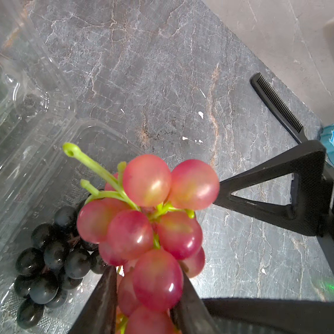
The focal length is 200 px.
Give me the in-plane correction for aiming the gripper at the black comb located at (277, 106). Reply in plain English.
In the plane perpendicular to the gripper's axis, the tool must move to align with the black comb located at (277, 106) by 22.6cm to the right and 2.5cm up.
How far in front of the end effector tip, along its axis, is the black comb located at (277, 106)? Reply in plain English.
The approach-axis offset between the TCP and the black comb located at (277, 106) is 27.8cm.
